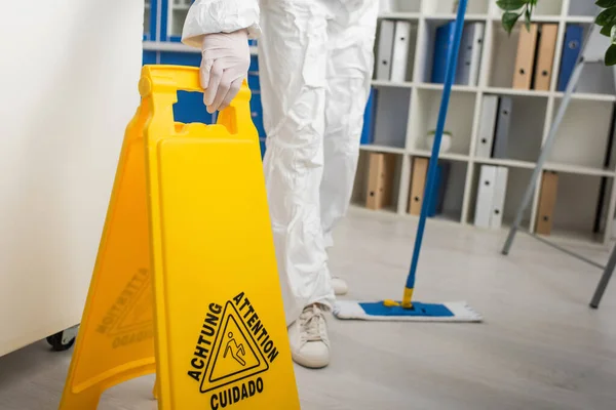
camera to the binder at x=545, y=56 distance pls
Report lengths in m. About 4.146 meters
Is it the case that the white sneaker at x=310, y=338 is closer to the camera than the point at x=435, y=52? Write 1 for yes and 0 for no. 1
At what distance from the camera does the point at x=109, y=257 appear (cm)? About 232.8 centimeters
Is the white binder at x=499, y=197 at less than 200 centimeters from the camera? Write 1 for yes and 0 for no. 0
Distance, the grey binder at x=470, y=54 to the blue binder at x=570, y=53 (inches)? About 18.3 inches
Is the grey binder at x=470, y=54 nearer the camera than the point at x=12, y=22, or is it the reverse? The point at x=12, y=22
